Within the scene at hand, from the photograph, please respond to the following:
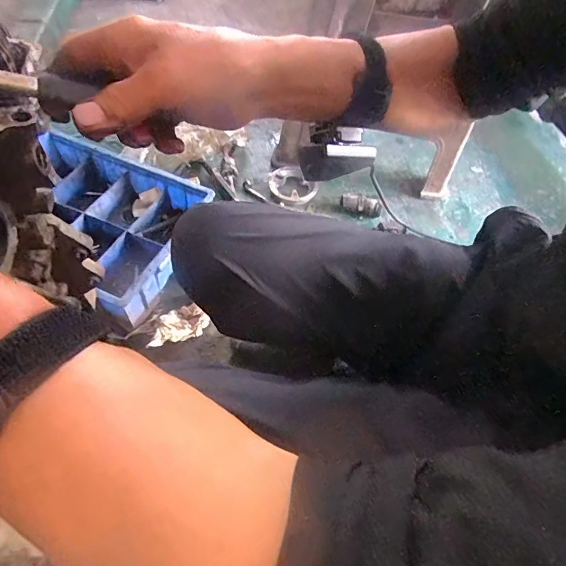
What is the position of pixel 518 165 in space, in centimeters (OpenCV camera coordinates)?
(64.4, -32.2, 110.8)

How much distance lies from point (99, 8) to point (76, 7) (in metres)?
0.11

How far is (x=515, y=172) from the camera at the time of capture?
1.11 meters

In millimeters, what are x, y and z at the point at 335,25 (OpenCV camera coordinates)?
(103, -507, 796)

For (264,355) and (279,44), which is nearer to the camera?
(279,44)

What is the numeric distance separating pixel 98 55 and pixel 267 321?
9.37 inches

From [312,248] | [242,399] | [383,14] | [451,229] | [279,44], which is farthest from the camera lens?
[451,229]

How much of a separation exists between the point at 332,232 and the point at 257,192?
0.64m

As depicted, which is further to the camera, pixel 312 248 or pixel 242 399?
pixel 312 248

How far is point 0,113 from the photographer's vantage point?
0.28m

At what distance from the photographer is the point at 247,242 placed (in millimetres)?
378

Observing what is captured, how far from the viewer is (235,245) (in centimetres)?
37.4

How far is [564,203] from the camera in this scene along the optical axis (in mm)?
1047

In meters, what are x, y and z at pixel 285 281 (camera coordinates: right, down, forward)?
(0.002, -0.001, 0.388)

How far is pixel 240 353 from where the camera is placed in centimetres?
36.1

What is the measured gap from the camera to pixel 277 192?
0.96 m

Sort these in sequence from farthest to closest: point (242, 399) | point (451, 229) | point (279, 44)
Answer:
1. point (451, 229)
2. point (242, 399)
3. point (279, 44)

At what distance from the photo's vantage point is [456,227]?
38.43 inches

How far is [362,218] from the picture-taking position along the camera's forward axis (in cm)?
94.7

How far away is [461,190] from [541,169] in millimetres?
267

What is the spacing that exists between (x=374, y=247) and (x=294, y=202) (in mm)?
578

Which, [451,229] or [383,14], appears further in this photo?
[451,229]

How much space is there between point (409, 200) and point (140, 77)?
88.5 centimetres
